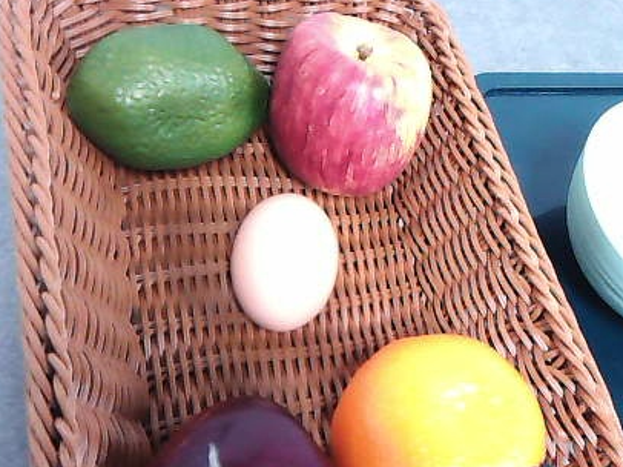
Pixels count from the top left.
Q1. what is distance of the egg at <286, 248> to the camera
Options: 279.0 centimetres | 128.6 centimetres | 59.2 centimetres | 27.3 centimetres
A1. 27.3 centimetres

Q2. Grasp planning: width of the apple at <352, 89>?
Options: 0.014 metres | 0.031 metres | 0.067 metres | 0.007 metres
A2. 0.067 metres

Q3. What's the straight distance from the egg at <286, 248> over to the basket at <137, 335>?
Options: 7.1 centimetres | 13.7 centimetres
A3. 7.1 centimetres

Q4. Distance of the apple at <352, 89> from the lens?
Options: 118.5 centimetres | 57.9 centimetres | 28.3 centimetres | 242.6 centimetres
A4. 28.3 centimetres

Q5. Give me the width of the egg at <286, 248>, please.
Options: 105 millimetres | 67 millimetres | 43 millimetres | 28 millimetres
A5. 43 millimetres

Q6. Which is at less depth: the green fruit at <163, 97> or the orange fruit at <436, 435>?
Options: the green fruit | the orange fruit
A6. the orange fruit

